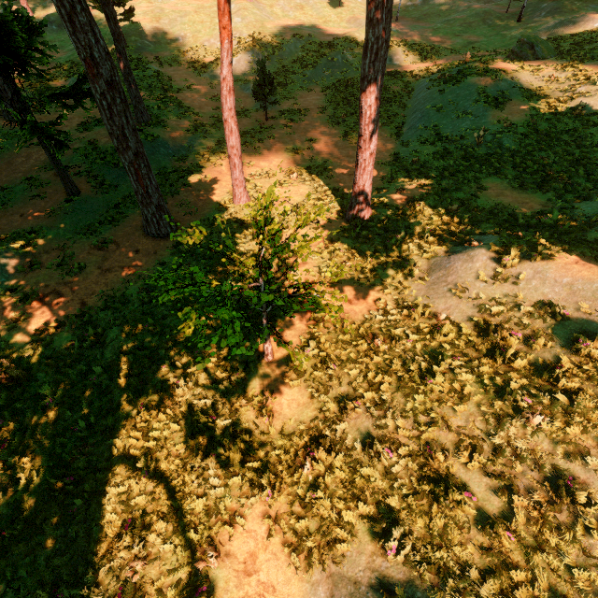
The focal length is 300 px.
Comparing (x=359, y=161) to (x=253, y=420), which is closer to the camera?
(x=253, y=420)

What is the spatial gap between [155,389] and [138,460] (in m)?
1.89

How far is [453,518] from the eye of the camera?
5.65 m

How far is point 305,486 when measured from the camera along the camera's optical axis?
22.1 ft

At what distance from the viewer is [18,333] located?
9.82m

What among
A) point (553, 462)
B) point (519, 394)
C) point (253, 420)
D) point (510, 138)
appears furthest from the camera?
point (510, 138)

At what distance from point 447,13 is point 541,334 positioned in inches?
1809

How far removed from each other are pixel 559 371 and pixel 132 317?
474 inches

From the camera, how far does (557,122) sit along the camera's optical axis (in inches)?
606

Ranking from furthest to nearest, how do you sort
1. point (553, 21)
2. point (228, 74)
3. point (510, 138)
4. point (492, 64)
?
point (553, 21) → point (492, 64) → point (510, 138) → point (228, 74)

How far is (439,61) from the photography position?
2666 centimetres

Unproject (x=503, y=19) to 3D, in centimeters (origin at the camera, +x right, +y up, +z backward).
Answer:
(2123, 2910, -3109)

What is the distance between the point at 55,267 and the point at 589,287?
17684 millimetres

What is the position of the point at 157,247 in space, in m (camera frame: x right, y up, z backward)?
(-6.04, 2.21, -12.76)

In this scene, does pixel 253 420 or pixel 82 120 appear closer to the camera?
pixel 253 420

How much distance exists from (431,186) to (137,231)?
45.1 ft

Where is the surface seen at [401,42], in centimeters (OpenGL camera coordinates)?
(965, 2419, -2820)

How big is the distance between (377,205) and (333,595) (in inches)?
513

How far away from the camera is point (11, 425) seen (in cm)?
784

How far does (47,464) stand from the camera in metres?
7.21

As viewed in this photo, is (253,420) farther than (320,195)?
No

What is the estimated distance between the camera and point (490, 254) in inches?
372

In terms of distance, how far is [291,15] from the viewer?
116 feet
